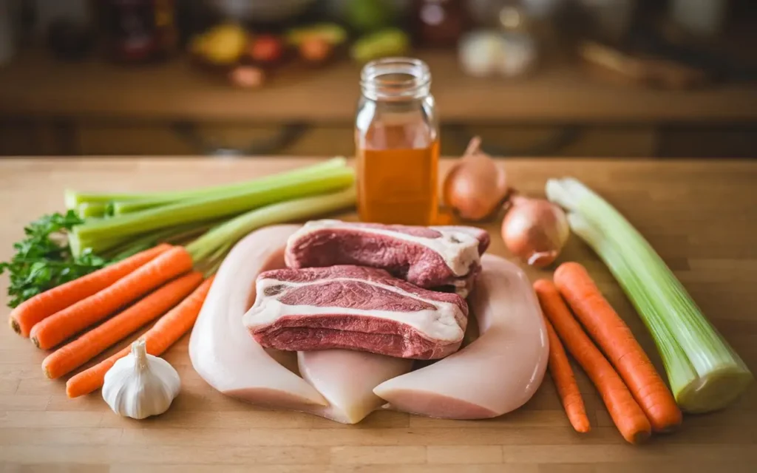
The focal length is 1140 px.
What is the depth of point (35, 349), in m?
0.868
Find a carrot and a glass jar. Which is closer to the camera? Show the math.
Carrot: pixel (619, 346), depth ≈ 83.8 cm
Glass jar: pixel (398, 144), depth ≈ 96.6 cm
Depths: 83.8 < 96.6
Closer: carrot
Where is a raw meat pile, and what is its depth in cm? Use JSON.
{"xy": [371, 323], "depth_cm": 81.8}
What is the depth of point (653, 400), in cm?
79.0
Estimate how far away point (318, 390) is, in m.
0.806
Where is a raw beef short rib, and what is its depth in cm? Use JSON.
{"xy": [355, 312], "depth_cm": 82.2}
